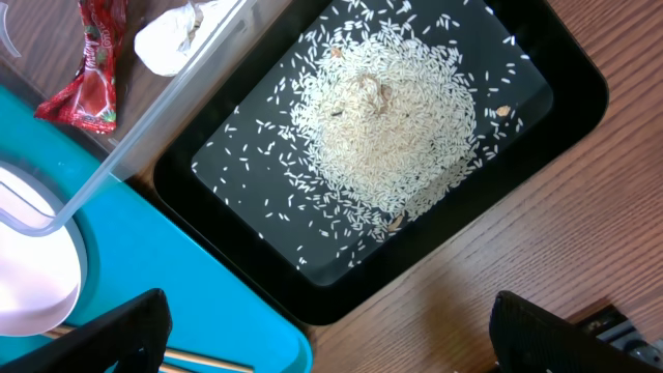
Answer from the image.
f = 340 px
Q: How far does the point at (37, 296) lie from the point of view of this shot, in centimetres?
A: 33.5 centimetres
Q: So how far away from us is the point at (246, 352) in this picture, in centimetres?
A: 34.2 centimetres
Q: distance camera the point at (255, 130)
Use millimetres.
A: 268 millimetres
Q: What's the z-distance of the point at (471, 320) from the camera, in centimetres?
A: 31.2 centimetres
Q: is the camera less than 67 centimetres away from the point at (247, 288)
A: yes
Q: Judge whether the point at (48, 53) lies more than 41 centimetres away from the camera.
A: no
